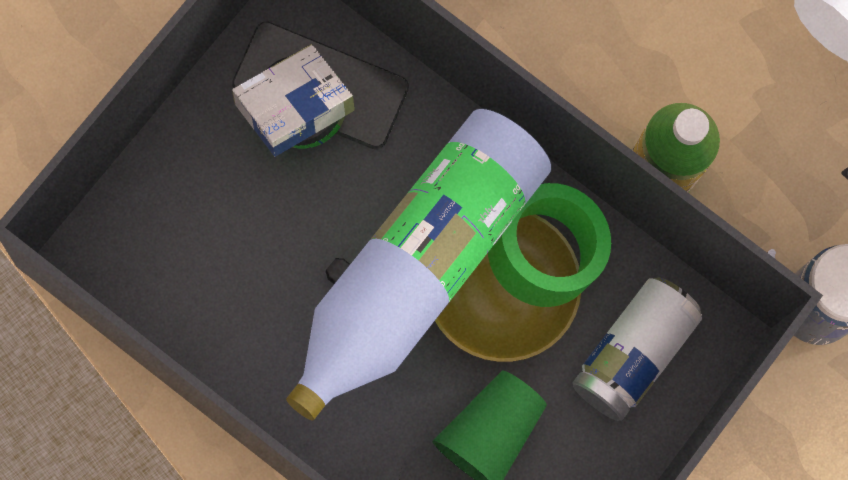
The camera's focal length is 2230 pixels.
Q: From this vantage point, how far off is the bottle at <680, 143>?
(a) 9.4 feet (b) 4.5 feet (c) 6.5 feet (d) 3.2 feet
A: (c)
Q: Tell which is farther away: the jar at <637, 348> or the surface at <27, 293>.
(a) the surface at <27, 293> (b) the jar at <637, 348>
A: (a)
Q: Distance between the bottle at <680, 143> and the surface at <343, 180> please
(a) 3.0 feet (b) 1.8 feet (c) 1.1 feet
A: (c)
